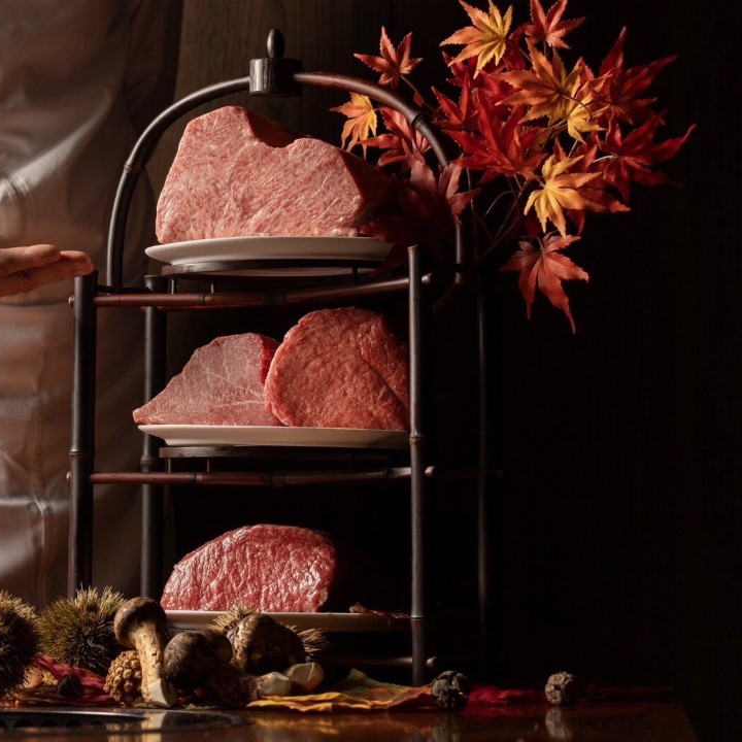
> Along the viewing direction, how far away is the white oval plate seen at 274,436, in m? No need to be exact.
1.64
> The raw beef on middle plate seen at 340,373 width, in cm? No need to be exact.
11
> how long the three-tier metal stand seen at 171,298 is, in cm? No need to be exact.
53
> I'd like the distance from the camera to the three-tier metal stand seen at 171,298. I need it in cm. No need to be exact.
170
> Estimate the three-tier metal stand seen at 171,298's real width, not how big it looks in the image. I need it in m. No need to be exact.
0.36
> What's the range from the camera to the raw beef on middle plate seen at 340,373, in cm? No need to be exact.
167
